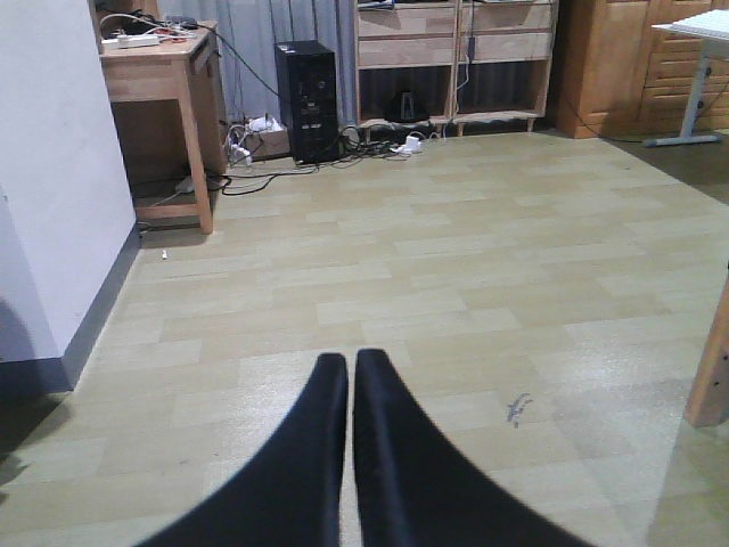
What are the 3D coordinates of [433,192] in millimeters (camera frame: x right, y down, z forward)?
(388, -279, 2729)

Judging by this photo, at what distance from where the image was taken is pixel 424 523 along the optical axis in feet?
0.201

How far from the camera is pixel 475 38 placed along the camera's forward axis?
3257 millimetres

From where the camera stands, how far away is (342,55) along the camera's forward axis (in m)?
3.538

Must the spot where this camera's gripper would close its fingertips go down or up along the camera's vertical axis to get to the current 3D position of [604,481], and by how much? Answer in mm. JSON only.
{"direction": "down", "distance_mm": 458}

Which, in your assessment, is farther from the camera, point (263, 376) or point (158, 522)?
point (263, 376)

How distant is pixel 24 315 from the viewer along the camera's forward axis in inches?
54.22

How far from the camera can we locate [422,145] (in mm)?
3407

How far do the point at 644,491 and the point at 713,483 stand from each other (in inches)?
6.07

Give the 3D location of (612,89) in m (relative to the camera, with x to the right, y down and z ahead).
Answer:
(1.506, -0.933, 3.309)

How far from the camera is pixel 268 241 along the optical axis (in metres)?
2.284

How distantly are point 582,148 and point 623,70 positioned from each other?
51.2cm

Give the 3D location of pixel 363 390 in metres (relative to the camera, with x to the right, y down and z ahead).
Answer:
(0.002, 0.025, 0.099)

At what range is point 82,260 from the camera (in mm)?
1639

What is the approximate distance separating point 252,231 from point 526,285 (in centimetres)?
112.7

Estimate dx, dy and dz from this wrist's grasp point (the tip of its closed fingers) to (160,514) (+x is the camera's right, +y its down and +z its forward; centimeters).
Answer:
(-39.3, 50.8, 103.4)

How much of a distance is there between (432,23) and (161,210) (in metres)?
1.884

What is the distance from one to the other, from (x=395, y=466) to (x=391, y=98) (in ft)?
12.044

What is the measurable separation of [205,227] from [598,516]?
175.4cm

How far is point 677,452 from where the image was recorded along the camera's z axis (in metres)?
1.259

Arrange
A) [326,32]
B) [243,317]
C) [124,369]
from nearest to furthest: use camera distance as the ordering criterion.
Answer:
[124,369] → [243,317] → [326,32]

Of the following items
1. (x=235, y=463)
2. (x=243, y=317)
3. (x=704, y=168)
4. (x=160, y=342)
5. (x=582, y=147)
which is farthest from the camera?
(x=582, y=147)

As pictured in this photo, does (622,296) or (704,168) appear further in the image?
(704,168)

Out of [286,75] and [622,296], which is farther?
[286,75]

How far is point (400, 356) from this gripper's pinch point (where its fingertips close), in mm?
1500

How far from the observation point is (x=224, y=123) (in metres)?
3.127

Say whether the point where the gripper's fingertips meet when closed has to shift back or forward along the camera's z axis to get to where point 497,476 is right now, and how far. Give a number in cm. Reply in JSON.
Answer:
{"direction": "forward", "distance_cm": 109.3}
